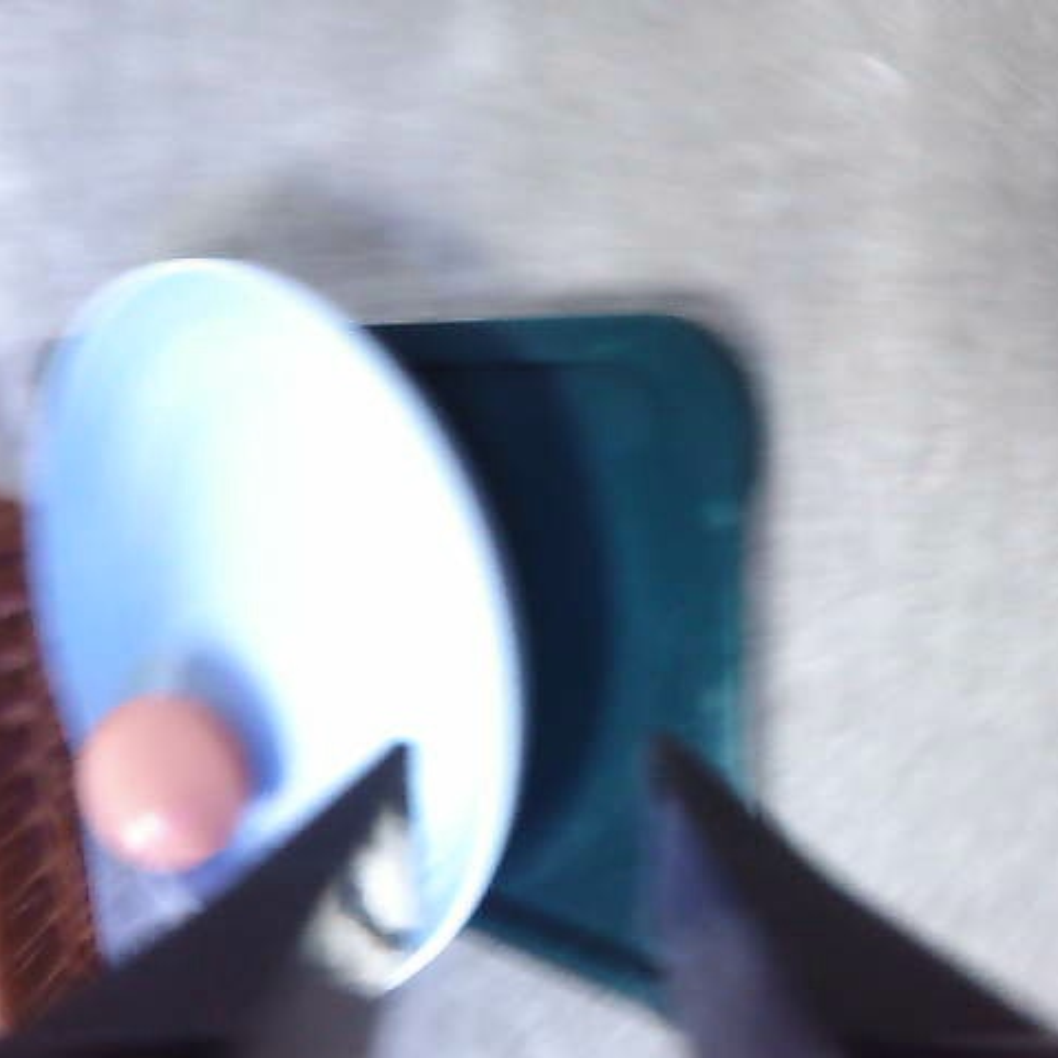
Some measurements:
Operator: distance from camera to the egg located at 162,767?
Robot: 28 centimeters
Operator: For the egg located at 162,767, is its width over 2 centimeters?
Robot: yes
